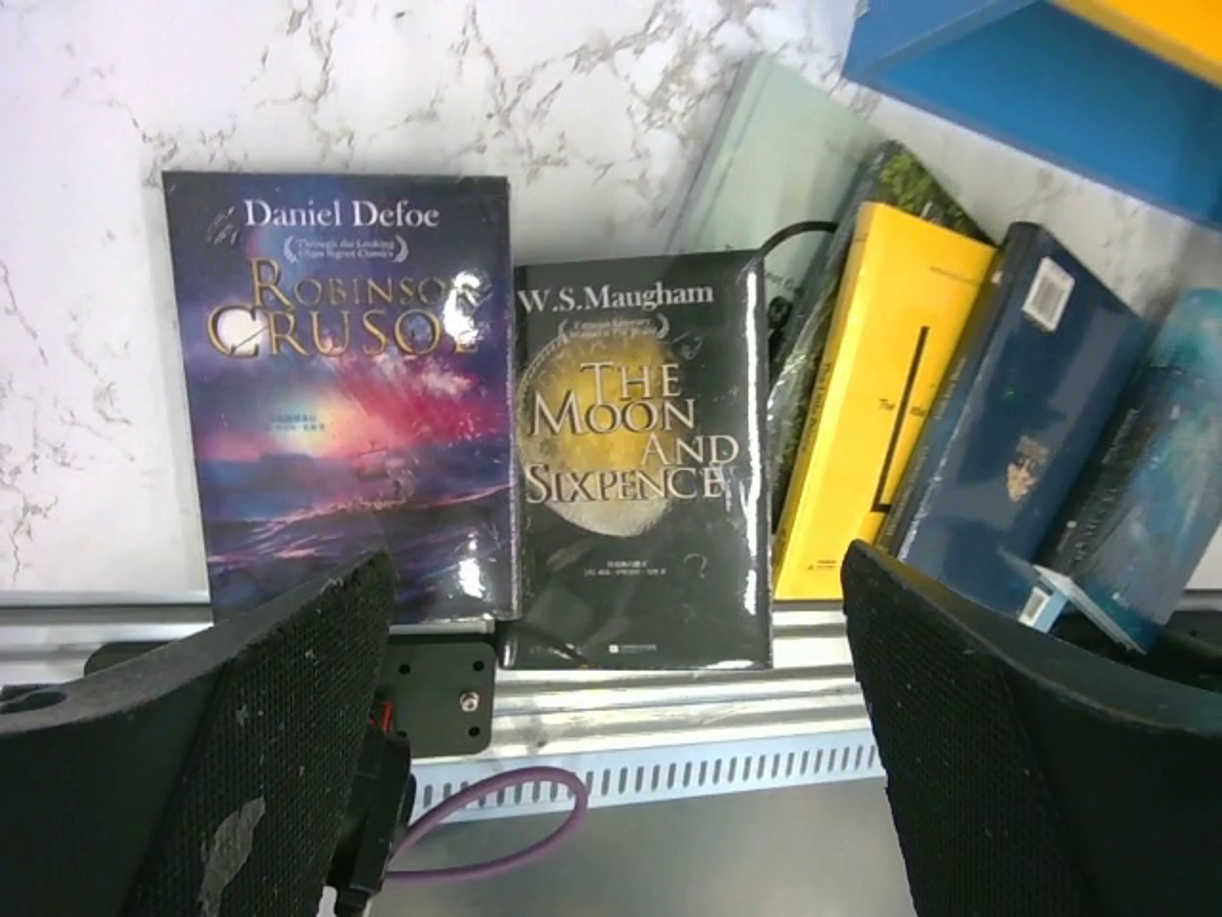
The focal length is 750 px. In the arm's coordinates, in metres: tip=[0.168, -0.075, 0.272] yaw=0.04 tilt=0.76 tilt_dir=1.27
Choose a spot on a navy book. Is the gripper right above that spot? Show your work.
Navy book: pixel (346, 314)
Where the gripper would land: (477, 423)
Offset right in the picture ≈ -0.058 m
Offset up in the picture ≈ 0.052 m
Picture right, in the arm's axes = (cos(yaw), sin(yaw)) = (cos(0.04), sin(0.04)) = (0.999, 0.040)
Picture up, in the arm's axes = (-sin(yaw), cos(yaw)) = (-0.040, 0.999)
Move = offset right * picture right + offset up * picture up = -0.058 * (0.999, 0.040) + 0.052 * (-0.040, 0.999) = (-0.060, 0.050) m
Target = tip + move = (0.168, -0.075) + (-0.060, 0.050) = (0.108, -0.025) m
Distance to move = sqrt((-0.060)^2 + 0.050^2) = 0.078 m
Lined up (within 0.02 m)? 0.078 >= 0.02, so no
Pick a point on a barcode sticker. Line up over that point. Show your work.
Barcode sticker: pixel (1051, 291)
Where the gripper would land: (477, 423)
Offset right in the picture ≈ 0.326 m
Offset up in the picture ≈ 0.065 m
Picture right, in the arm's axes = (cos(yaw), sin(yaw)) = (cos(0.04), sin(0.04)) = (0.999, 0.040)
Picture up, in the arm's axes = (-sin(yaw), cos(yaw)) = (-0.040, 0.999)
Move = offset right * picture right + offset up * picture up = 0.326 * (0.999, 0.040) + 0.065 * (-0.040, 0.999) = (0.323, 0.078) m
Target = tip + move = (0.168, -0.075) + (0.323, 0.078) = (0.491, 0.003) m
Distance to move = sqrt(0.323^2 + 0.078^2) = 0.332 m
Lined up already (within 0.02 m)? 0.332 >= 0.02, so no
